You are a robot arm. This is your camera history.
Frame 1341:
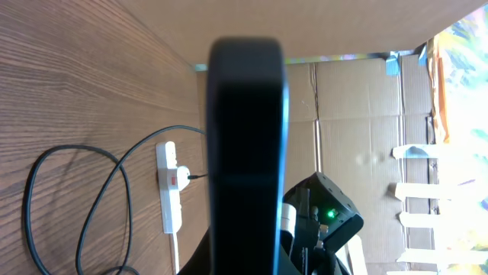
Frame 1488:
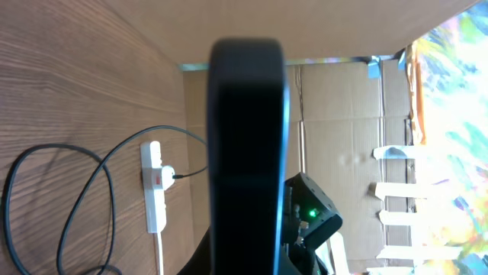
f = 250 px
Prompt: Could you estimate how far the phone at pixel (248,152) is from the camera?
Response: about 50 millimeters

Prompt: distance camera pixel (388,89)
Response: about 922 millimeters

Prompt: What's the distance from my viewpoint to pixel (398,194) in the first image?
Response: about 901 millimeters

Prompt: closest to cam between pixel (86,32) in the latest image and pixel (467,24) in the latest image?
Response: pixel (86,32) in the latest image

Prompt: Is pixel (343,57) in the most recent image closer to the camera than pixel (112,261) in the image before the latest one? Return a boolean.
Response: false

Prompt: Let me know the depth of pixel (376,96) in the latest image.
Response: about 924 millimeters

